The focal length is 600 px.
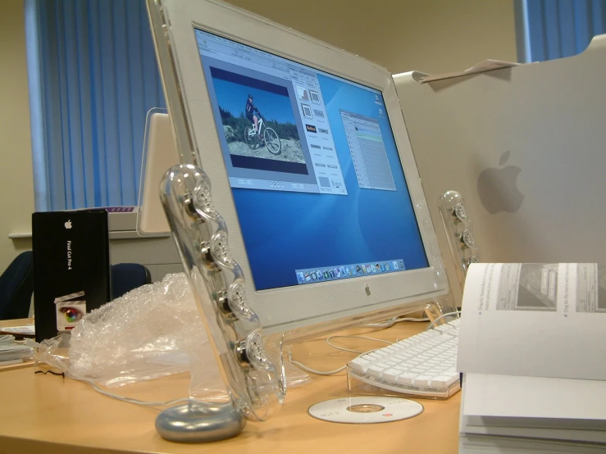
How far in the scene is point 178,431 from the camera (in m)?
0.52

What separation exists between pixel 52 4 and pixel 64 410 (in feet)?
12.1

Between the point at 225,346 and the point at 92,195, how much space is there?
3.36 m

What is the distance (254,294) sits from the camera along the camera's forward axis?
649 millimetres

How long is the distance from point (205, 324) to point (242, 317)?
0.12 feet

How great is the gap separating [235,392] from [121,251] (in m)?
2.63

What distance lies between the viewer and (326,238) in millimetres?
804

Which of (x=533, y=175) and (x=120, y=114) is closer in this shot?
(x=533, y=175)

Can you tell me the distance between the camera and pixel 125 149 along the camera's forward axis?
3650 millimetres

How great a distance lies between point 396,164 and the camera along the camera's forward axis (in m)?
1.06

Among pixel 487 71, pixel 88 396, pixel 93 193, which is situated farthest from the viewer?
pixel 93 193

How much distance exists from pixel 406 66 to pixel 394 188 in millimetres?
2571

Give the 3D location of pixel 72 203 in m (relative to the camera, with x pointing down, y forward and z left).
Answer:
(-0.14, 3.69, 1.42)

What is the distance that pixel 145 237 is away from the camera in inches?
119

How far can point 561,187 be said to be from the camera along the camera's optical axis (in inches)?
48.3

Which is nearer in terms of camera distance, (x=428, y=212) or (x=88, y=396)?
(x=88, y=396)

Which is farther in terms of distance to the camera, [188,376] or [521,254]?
[521,254]

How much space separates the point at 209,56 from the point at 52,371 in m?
0.55

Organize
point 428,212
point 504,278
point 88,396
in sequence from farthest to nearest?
point 428,212, point 88,396, point 504,278

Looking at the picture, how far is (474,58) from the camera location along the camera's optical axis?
325 centimetres

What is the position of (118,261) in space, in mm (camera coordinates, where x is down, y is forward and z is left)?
(175, 3018, 929)

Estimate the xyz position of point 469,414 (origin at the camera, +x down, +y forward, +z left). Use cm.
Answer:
(13, 42, -12)

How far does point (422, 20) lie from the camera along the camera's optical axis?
3379mm
